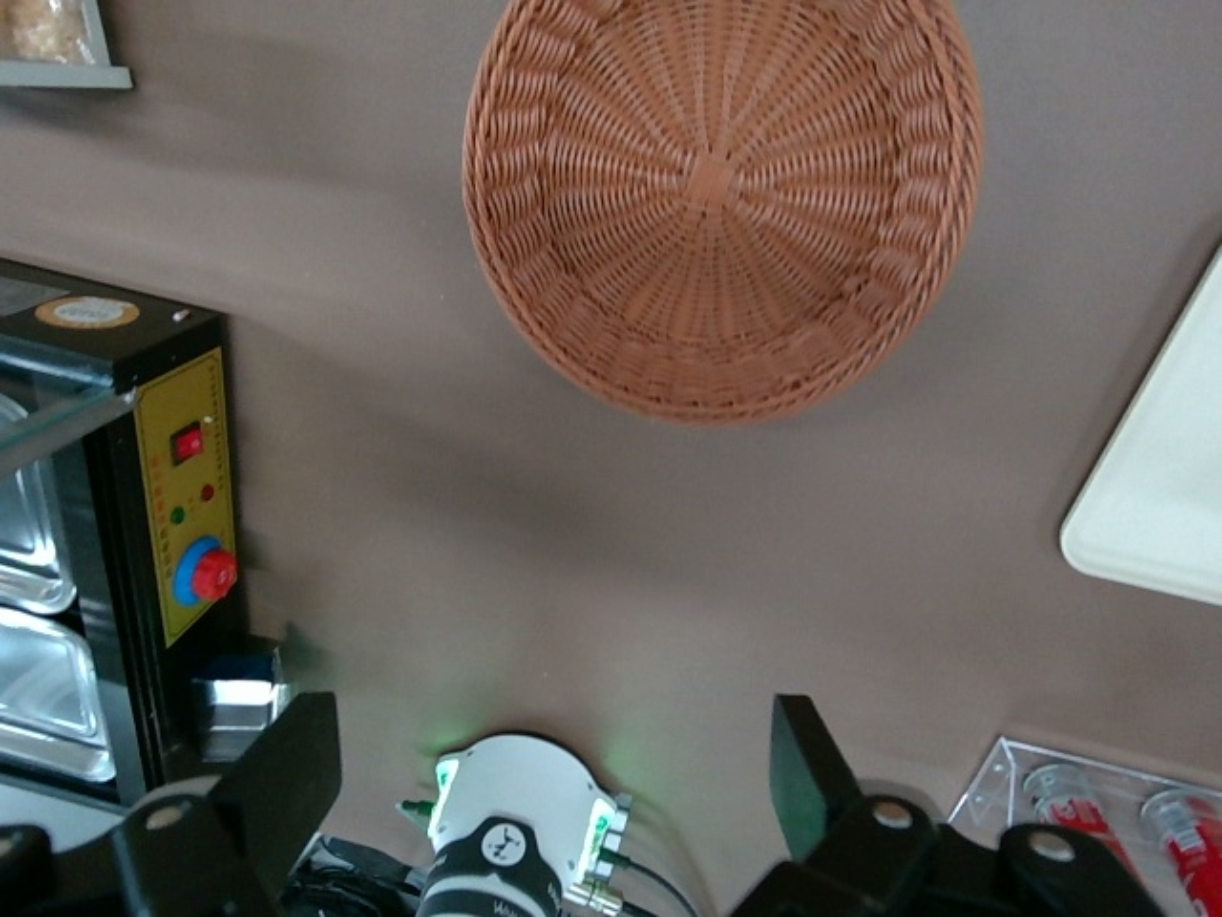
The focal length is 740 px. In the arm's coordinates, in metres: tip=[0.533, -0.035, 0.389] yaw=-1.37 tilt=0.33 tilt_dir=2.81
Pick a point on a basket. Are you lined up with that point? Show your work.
Basket: at (722, 190)
Going straight down, the gripper lands at: (690, 306)
Offset right in the image ≈ 0.018 m
Offset up in the image ≈ 0.074 m
Image right, in the arm's axes = (cos(yaw), sin(yaw)) = (cos(-1.37), sin(-1.37)) = (0.199, -0.980)
Image up, in the arm's axes = (-sin(yaw), cos(yaw)) = (0.980, 0.199)
Move = offset right × image right + offset up × image up = 0.018 × (0.199, -0.980) + 0.074 × (0.980, 0.199) = (0.076, -0.003) m
New position = tip + move = (0.533, -0.035) + (0.076, -0.003) = (0.609, -0.038) m
Length of the move = √(0.076² + (-0.003)²) = 0.076 m
Lined up (within 0.02 m)? 0.076 ≥ 0.02, so no
